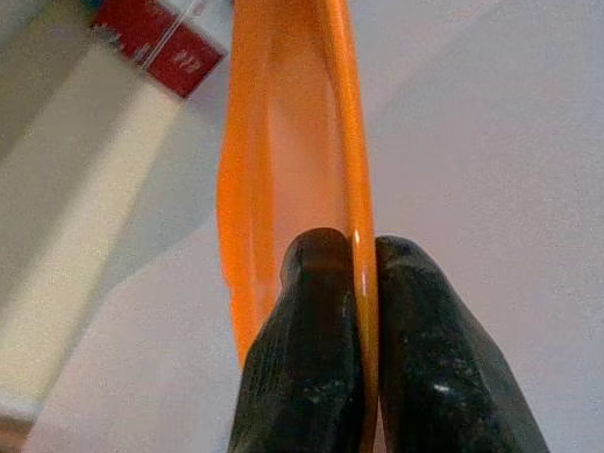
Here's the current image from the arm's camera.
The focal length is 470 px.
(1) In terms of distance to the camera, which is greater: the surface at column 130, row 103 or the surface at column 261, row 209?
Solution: The surface at column 130, row 103
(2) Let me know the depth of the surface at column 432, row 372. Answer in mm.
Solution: 60mm
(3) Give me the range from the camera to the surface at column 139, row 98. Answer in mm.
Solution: 813mm
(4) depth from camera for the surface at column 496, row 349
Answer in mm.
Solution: 66mm
